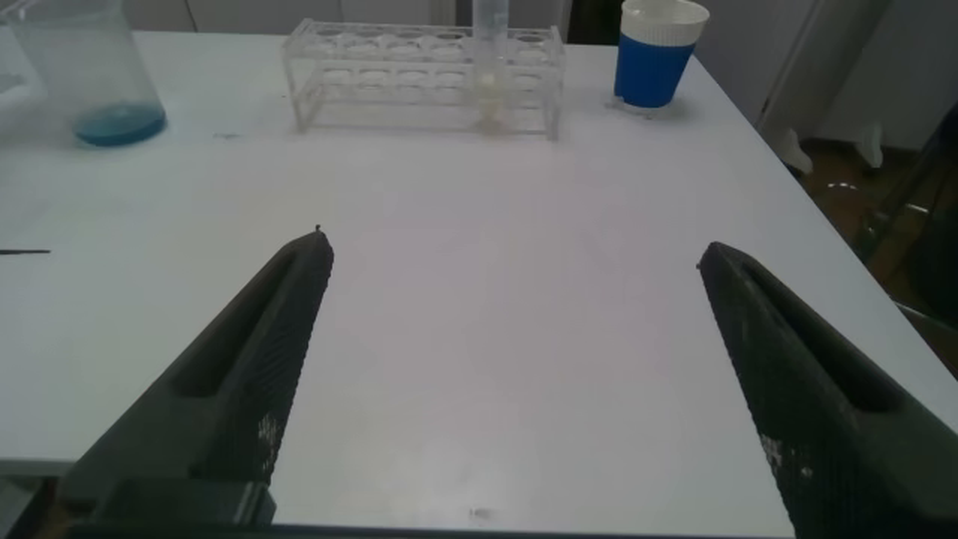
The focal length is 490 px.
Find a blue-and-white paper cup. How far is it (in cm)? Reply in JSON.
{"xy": [663, 23], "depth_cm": 42.1}
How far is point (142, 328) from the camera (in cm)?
27.9
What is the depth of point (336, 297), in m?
0.300
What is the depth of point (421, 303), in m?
0.297
